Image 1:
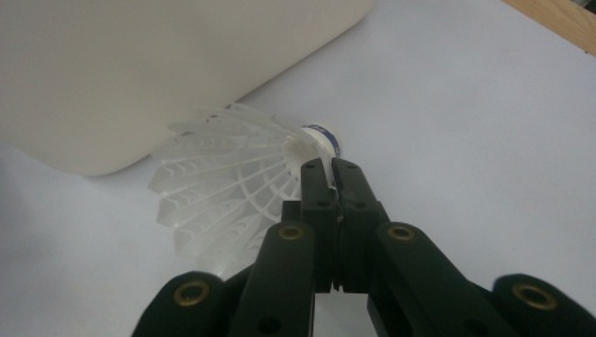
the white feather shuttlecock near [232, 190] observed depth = 6.1 in.
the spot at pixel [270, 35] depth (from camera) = 6.4 in.
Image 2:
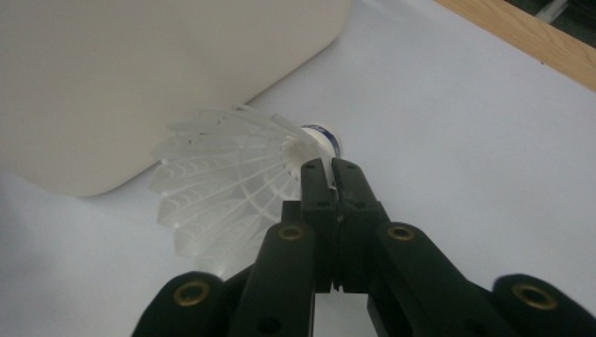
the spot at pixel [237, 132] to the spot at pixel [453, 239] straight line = 5.9 in.
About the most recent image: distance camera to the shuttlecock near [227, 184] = 6.2 in.
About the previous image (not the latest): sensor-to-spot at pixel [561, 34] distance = 11.4 in.
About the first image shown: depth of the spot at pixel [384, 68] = 8.8 in.
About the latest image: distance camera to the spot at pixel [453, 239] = 7.6 in.
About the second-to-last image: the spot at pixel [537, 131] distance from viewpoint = 8.3 in.
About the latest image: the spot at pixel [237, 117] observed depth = 6.1 in.
